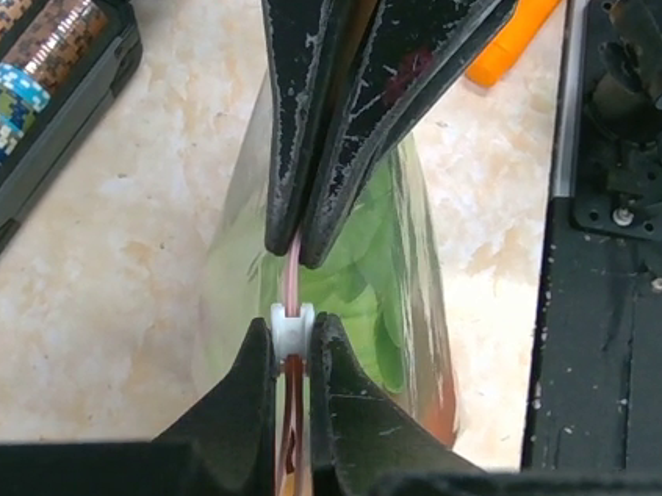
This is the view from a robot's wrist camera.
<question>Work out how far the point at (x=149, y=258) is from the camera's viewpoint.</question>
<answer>45.7 cm</answer>
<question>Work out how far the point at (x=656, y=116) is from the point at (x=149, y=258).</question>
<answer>36.0 cm</answer>
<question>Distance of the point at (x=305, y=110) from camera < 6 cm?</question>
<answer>no</answer>
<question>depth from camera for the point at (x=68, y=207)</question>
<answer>46.1 cm</answer>
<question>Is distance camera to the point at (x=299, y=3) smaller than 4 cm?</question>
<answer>no</answer>
